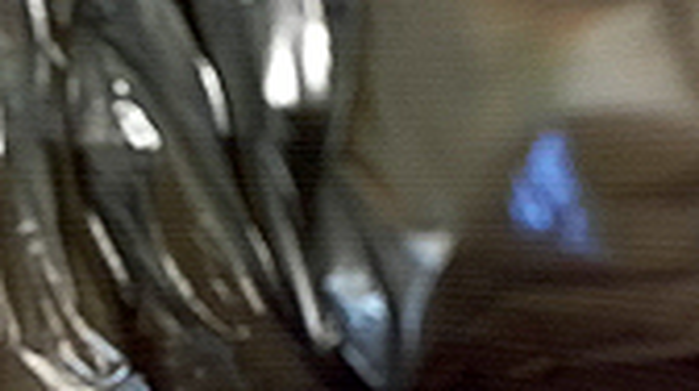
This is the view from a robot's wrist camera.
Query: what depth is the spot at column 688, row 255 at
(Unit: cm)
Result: Roughly 10.2 centimetres
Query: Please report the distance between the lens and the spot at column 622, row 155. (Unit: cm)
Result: Roughly 11.3 centimetres
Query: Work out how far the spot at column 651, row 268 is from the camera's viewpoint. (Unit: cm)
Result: Roughly 10.3 centimetres
